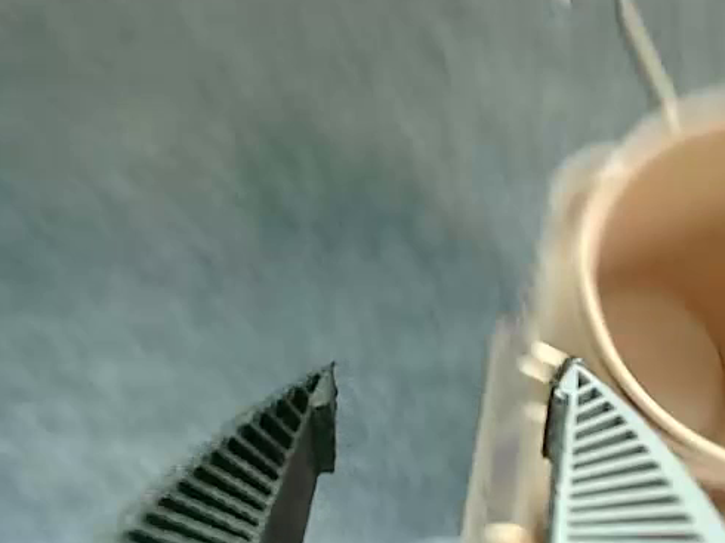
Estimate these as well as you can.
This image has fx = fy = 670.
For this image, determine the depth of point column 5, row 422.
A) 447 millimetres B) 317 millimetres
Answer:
B
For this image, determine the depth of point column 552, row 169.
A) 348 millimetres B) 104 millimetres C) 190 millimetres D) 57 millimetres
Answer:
A
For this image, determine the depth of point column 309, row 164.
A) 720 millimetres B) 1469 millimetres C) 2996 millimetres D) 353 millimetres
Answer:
D
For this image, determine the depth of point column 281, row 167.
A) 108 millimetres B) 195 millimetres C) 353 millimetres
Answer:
C
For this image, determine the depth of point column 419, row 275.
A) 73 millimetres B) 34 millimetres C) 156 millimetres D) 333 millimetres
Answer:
D
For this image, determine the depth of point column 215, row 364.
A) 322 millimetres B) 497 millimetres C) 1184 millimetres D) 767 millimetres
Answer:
A
